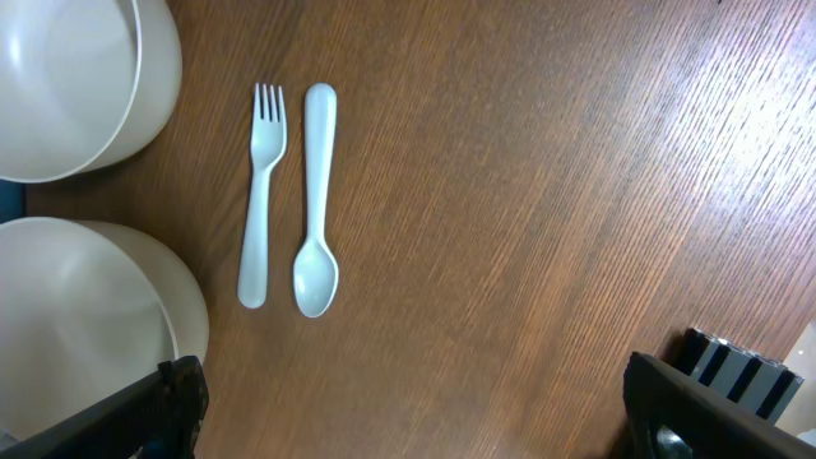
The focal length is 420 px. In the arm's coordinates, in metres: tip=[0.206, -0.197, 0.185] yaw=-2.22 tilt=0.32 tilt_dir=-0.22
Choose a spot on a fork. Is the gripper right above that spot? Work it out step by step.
Fork: at (268, 144)
Spot straight below the gripper: (444, 239)
Gap right in the image ≈ -0.123 m
Gap up in the image ≈ 0.065 m
Image right, in the arm's axes = (cos(yaw), sin(yaw)) = (cos(-2.22), sin(-2.22)) = (-0.605, -0.797)
Image up, in the arm's axes = (-sin(yaw), cos(yaw)) = (0.797, -0.605)
Move = gap right * image right + gap up * image up = -0.123 * (-0.605, -0.797) + 0.065 * (0.797, -0.605) = (0.126, 0.059) m
New position = tip + move = (0.206, -0.197) + (0.126, 0.059) = (0.332, -0.138) m
Distance to move = sqrt(0.126^2 + 0.059^2) = 0.139 m
Lined up (within 0.02 m)? 0.139 >= 0.02, so no
